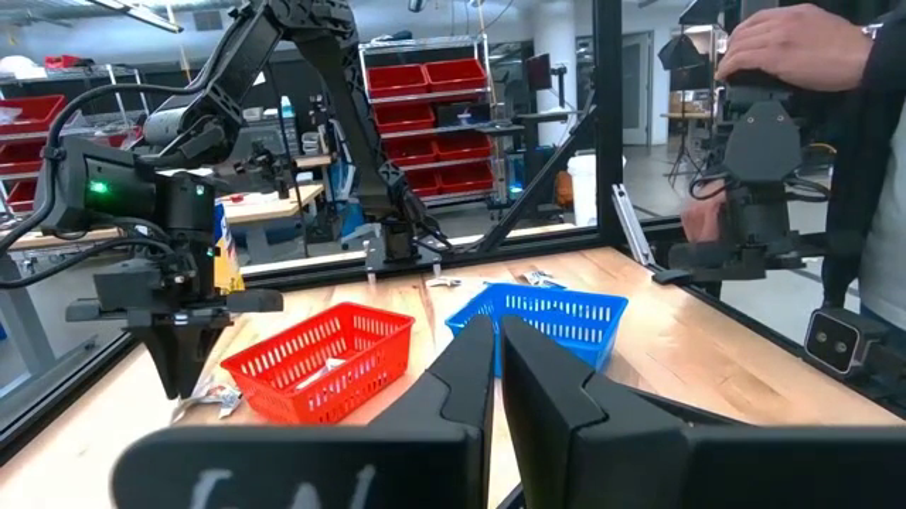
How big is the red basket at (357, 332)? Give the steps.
Physical size ≈ 15.7 cm
Edges: (251, 406), (410, 326)
Size in the image = sqrt((410 - 251)^2 + (406 - 326)^2) = 178 px
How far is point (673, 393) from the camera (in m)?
0.397
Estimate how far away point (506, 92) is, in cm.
341.5
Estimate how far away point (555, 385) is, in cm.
7.0
